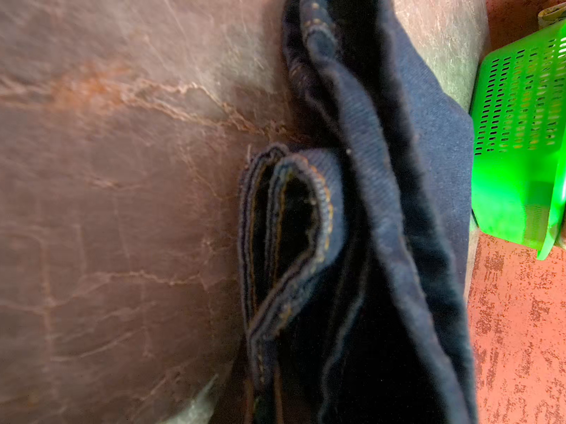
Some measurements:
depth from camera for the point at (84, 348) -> 6.0 cm
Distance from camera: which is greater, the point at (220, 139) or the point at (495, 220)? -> The point at (495, 220)
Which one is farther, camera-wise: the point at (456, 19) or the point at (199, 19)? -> The point at (456, 19)
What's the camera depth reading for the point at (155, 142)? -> 6.8 cm
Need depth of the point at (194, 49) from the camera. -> 7.3 cm
